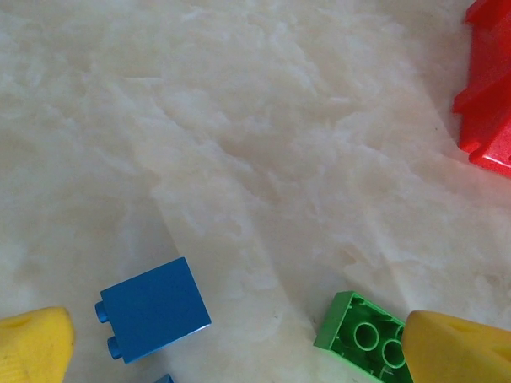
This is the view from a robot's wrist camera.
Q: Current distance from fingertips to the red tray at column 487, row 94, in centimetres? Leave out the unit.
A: 22.0
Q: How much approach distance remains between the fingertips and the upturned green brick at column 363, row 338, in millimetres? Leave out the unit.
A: 50
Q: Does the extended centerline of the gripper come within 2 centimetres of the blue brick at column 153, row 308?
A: No
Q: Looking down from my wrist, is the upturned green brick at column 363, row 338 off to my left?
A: No
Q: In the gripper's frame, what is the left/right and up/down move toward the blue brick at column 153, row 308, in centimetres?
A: 3.6 left, then 2.9 down
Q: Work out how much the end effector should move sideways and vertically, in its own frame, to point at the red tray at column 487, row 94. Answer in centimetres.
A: 15.7 right, then 4.4 up
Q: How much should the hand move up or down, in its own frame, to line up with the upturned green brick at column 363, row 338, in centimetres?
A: 6.0 down
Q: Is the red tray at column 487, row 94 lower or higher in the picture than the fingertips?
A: Higher
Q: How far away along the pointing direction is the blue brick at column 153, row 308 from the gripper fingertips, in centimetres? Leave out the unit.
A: 3.7
